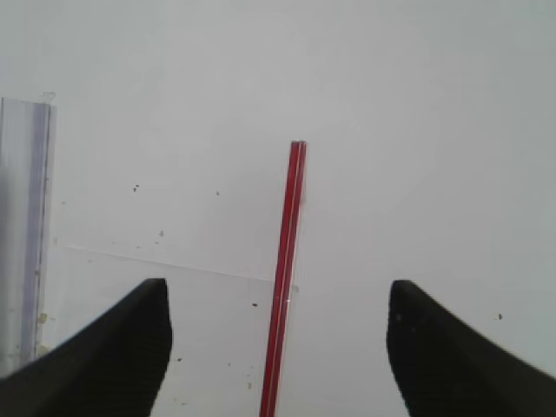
In three-dimensional space, how far apart are the point at (350, 322) and the red strip at (285, 278)? approx 5.5cm
How far is the red strip at (285, 278) from where the picture was taken? Approximately 29.0cm.
Checking: how far is the point at (359, 338) from my camera right now? Roughly 29.7cm.
the depth at the point at (350, 322)? The camera is 29.5cm from the point at (350, 322).
What distance is the point at (134, 188) from the camera at? 27.9cm.
What's the camera depth reading for the point at (234, 64)? Roughly 27.4cm from the viewpoint.
Depth of the point at (3, 372) from the viewer? Its depth is about 28.7cm.
